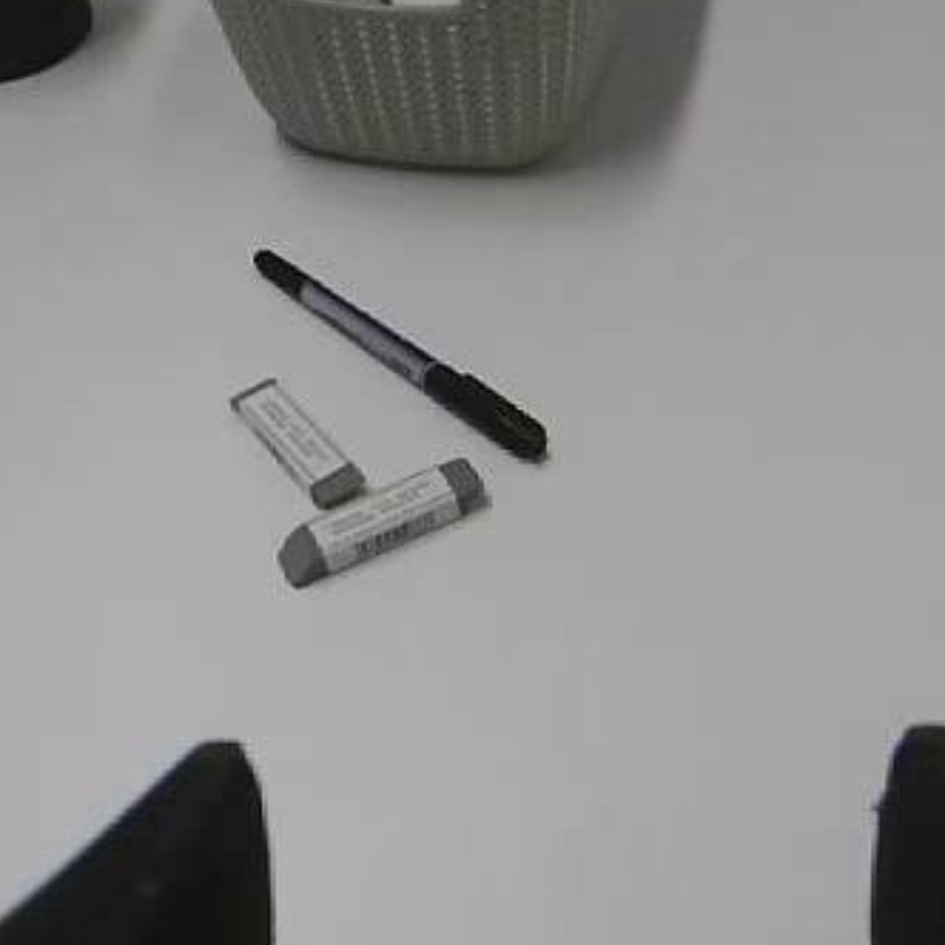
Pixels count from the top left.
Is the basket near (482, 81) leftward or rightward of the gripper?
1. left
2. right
1
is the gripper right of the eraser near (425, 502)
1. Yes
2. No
1
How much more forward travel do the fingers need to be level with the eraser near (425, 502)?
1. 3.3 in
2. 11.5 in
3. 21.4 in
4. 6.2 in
2
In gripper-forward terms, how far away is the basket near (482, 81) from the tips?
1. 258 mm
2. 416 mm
2
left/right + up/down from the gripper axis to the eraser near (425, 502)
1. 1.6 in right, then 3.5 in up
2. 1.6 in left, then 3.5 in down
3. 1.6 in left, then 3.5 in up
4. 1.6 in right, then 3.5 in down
2
